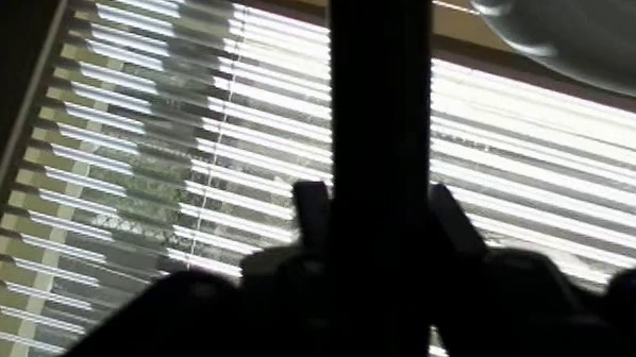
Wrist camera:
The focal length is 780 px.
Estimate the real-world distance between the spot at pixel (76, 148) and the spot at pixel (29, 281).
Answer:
Around 12.8 centimetres.
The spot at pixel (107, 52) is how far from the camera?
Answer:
Estimated at 72.2 centimetres.
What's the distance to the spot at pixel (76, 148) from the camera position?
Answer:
It's roughly 70.9 centimetres from the lens.
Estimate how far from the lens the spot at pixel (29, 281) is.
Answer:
I'd say 69.0 centimetres.
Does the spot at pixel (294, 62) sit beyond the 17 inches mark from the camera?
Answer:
Yes
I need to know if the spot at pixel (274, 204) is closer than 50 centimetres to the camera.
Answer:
No
